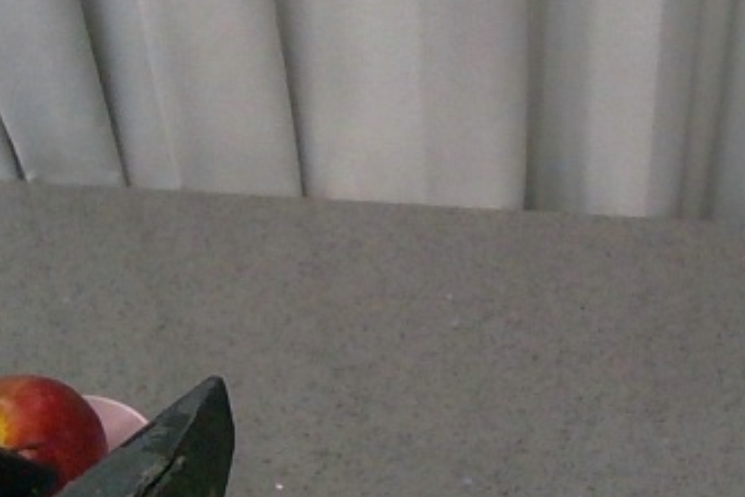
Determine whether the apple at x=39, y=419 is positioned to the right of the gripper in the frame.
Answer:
Nope
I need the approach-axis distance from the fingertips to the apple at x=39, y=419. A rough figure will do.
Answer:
20 centimeters
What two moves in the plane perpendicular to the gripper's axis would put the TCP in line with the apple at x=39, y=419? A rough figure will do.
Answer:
21 centimeters to the left and 20 centimeters down
